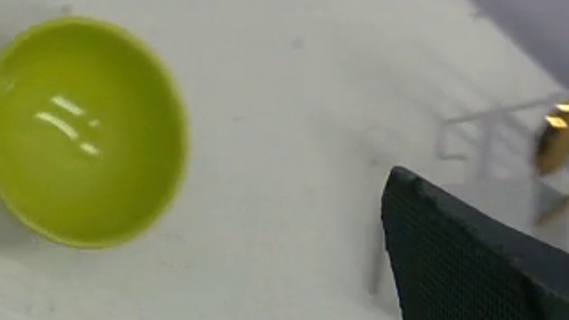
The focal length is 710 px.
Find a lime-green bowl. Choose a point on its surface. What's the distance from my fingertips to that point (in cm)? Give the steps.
Where the fingertips would meet: at (160, 220), depth ≈ 14.8 cm
Lime-green bowl: at (82, 129), depth ≈ 37.2 cm
Forward = object depth − fingertip depth = 37.2 − 14.8 = 22.4 cm
Right of the fingertips ≈ -5.4 cm
Down from the fingertips ≈ -1.1 cm
Total distance = √(forward² + right² + down²) = √(22.4² + (-5.4)² + (-1.1)²) = 23.1 cm
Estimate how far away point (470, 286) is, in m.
0.10
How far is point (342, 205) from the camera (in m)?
0.50
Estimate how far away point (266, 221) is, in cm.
45.9
